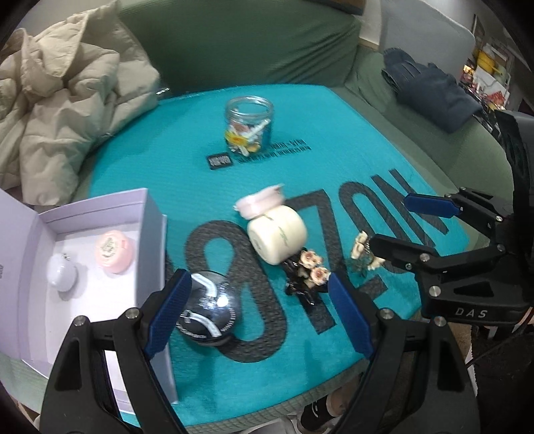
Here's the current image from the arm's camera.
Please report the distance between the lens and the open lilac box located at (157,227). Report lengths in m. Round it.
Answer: 0.22 metres.
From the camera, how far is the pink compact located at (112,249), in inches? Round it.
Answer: 7 inches.
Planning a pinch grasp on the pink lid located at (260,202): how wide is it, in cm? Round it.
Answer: 2 centimetres.
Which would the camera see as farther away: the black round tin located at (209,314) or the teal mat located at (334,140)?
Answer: The teal mat.
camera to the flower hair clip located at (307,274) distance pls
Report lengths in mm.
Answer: 189 millimetres.
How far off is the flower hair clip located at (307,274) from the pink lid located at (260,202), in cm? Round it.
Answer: 9 centimetres.
